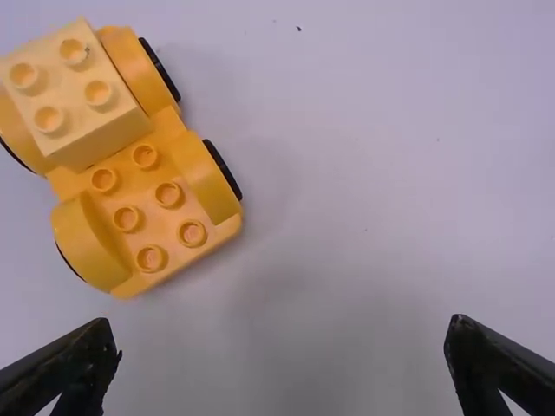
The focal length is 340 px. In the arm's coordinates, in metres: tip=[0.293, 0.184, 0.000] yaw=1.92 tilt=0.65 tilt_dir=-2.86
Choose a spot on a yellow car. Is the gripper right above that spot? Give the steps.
Yellow car: at (183, 204)
Where the gripper would land: (275, 320)
Offset right in the picture ≈ -0.033 m
Offset up in the picture ≈ 0.042 m
Picture right, in the arm's axes = (cos(yaw), sin(yaw)) = (cos(1.92), sin(1.92)) = (-0.342, 0.940)
Picture up, in the arm's axes = (-sin(yaw), cos(yaw)) = (-0.940, -0.342)
Move = offset right × picture right + offset up × picture up = -0.033 × (-0.342, 0.940) + 0.042 × (-0.940, -0.342) = (-0.028, -0.045) m
Target = tip + move = (0.293, 0.184) + (-0.028, -0.045) = (0.265, 0.139) m
Length of the move = √((-0.028)² + (-0.045)²) = 0.053 m
Lined up (within 0.02 m)? 0.053 ≥ 0.02, so no
